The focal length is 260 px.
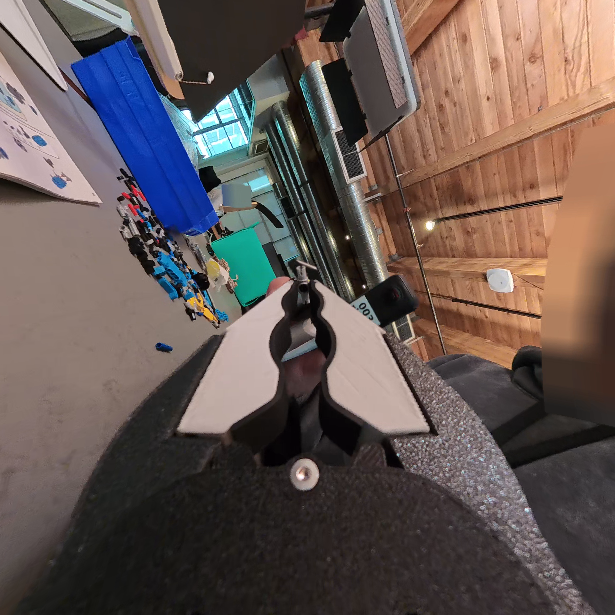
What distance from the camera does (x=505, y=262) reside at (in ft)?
9.211

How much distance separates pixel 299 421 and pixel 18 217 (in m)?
0.295

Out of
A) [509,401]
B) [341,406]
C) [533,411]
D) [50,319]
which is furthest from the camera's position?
[509,401]

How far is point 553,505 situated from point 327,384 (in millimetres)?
286

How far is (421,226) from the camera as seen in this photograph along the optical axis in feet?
12.408

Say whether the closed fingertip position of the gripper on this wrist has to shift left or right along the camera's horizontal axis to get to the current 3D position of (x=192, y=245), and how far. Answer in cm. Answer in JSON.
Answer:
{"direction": "left", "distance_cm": 30.2}

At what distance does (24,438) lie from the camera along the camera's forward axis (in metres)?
0.097

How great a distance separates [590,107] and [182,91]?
246.5 cm

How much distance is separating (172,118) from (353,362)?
0.649 meters

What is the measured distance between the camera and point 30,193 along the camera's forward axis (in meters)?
0.168

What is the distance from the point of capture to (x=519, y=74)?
6.723 feet

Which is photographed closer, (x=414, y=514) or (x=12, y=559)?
(x=414, y=514)

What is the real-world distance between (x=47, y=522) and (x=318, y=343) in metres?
0.116

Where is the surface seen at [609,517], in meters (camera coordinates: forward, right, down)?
(0.204, 0.238, 0.166)

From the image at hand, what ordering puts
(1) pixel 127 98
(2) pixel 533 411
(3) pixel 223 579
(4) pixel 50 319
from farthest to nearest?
(1) pixel 127 98, (2) pixel 533 411, (4) pixel 50 319, (3) pixel 223 579

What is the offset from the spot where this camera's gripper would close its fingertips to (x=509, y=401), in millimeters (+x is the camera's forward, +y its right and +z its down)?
(166, 249, 130)

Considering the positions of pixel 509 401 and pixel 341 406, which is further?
pixel 509 401

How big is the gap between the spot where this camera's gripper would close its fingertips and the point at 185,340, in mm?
229

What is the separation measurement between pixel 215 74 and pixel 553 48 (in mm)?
2763

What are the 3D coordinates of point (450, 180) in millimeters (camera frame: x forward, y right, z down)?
(3020, 1677, -1483)

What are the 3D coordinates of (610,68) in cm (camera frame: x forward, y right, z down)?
(162.3, 190.7, -150.6)

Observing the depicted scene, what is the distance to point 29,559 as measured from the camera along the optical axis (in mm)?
82

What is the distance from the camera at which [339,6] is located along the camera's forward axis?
0.637 metres

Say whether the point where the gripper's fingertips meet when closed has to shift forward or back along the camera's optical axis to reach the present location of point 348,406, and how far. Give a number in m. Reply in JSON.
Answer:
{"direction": "back", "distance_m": 0.083}

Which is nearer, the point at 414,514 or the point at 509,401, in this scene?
the point at 414,514

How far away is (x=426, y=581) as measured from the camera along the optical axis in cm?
3.9

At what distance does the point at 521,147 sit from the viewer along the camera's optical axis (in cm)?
225.2
